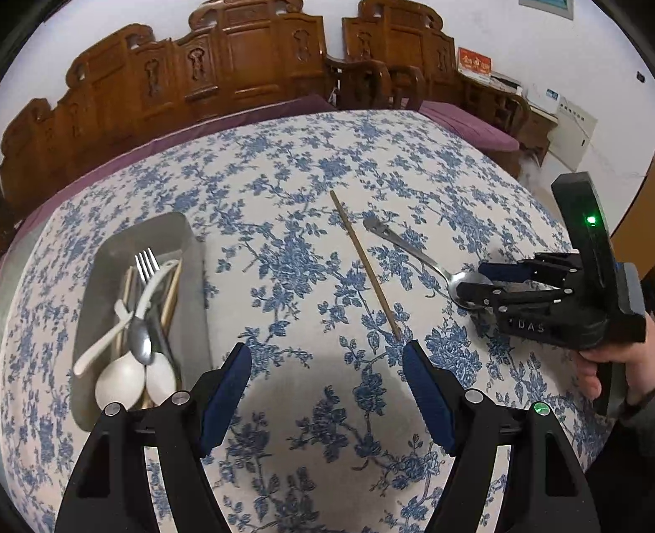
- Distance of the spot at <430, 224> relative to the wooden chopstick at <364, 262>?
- It comes to 0.108 m.
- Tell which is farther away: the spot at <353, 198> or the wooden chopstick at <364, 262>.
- The spot at <353, 198> is farther.
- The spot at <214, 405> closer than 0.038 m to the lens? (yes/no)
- no
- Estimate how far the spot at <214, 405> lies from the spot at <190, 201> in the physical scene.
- Roughly 0.331 m in a straight line.
